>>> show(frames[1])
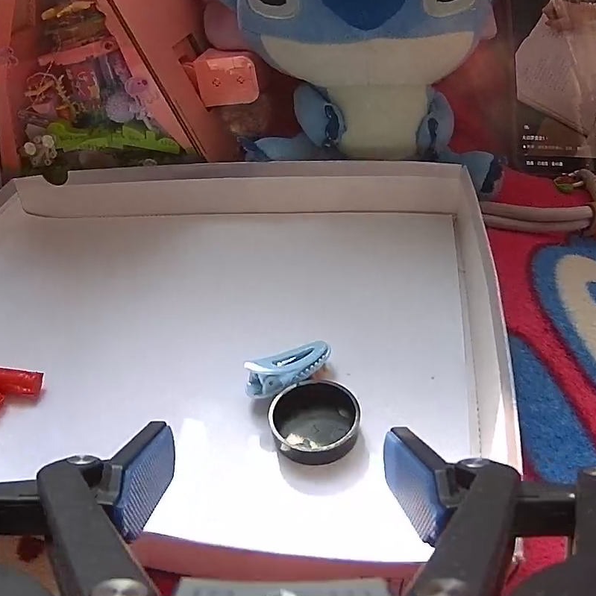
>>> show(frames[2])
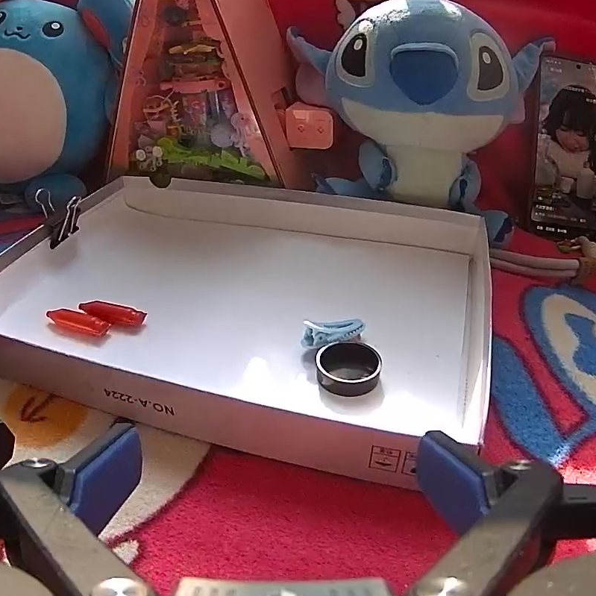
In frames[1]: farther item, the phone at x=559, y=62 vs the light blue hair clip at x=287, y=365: the phone
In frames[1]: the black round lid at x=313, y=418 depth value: 20.9cm
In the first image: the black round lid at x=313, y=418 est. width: 3.4cm
